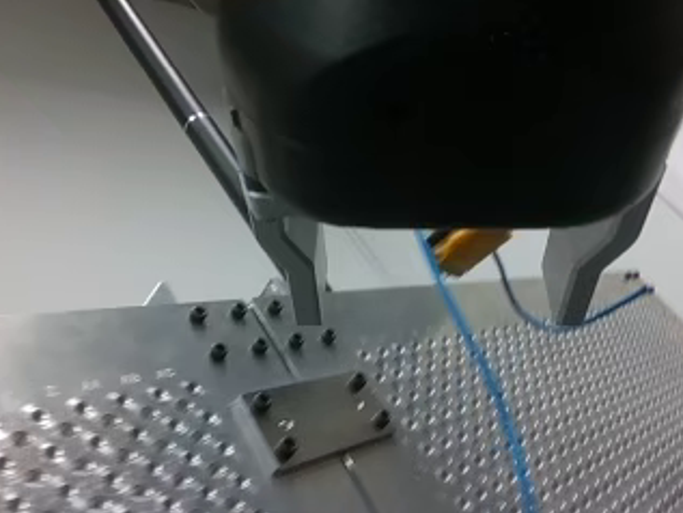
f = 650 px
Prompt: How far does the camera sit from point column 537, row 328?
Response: Somewhere near 0.641 m.

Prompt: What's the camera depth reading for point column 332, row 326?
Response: Maybe 0.471 m.

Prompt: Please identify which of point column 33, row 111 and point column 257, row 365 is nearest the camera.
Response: Looks like point column 257, row 365.

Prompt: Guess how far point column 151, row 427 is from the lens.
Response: 0.332 m, roughly.

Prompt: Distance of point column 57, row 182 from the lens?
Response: Point column 57, row 182 sits about 1.532 m away.

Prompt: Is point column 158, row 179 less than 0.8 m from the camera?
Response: No.

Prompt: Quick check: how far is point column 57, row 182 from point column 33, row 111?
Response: Just about 0.265 m.

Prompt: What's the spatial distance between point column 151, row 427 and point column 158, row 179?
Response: They're about 1.489 m apart.

